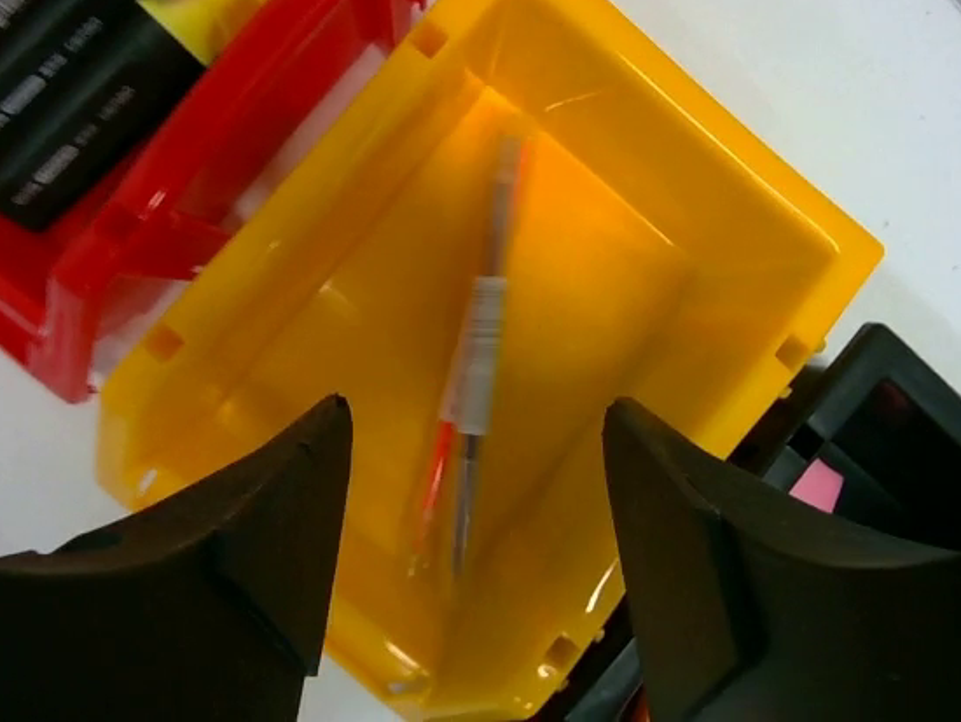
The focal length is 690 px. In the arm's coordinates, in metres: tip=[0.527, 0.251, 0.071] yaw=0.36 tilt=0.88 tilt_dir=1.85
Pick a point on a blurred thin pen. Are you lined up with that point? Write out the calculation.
Blurred thin pen: pixel (479, 347)
Where the gripper would land if lowered vertically: (457, 382)
Offset right in the image: about 0.007 m
Offset up in the image: about 0.011 m
Image right, in the arm's axes = (cos(yaw), sin(yaw)) = (cos(0.36), sin(0.36)) = (0.936, 0.352)
Image up, in the arm's axes = (-sin(yaw), cos(yaw)) = (-0.352, 0.936)
Move = offset right * image right + offset up * image up = 0.007 * (0.936, 0.352) + 0.011 * (-0.352, 0.936) = (0.003, 0.013) m
New position = tip + move = (0.527, 0.251) + (0.003, 0.013) = (0.530, 0.264) m
Distance to move = sqrt(0.003^2 + 0.013^2) = 0.013 m
Lined up (within 0.02 m)? 0.013 < 0.02, so yes
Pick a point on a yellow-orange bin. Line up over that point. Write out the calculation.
Yellow-orange bin: pixel (741, 215)
Where the gripper would land if lowered vertically: (457, 382)
Offset right in the image: about 0.072 m
Offset up in the image: about 0.046 m
Image right, in the arm's axes = (cos(yaw), sin(yaw)) = (cos(0.36), sin(0.36)) = (0.936, 0.352)
Image up, in the arm's axes = (-sin(yaw), cos(yaw)) = (-0.352, 0.936)
Move = offset right * image right + offset up * image up = 0.072 * (0.936, 0.352) + 0.046 * (-0.352, 0.936) = (0.051, 0.068) m
New position = tip + move = (0.527, 0.251) + (0.051, 0.068) = (0.578, 0.319) m
Distance to move = sqrt(0.051^2 + 0.068^2) = 0.085 m
Lined up to begin with (within 0.02 m)? 0.085 >= 0.02, so no
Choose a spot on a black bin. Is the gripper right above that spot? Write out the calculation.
Black bin: pixel (916, 425)
Where the gripper would land if lowered vertically: (457, 382)
Offset right in the image: about 0.114 m
Offset up in the image: about -0.009 m
Image right, in the arm's axes = (cos(yaw), sin(yaw)) = (cos(0.36), sin(0.36)) = (0.936, 0.352)
Image up, in the arm's axes = (-sin(yaw), cos(yaw)) = (-0.352, 0.936)
Move = offset right * image right + offset up * image up = 0.114 * (0.936, 0.352) + (-0.009) * (-0.352, 0.936) = (0.110, 0.032) m
New position = tip + move = (0.527, 0.251) + (0.110, 0.032) = (0.637, 0.283) m
Distance to move = sqrt(0.110^2 + 0.032^2) = 0.115 m
Lined up (within 0.02 m)? 0.115 >= 0.02, so no
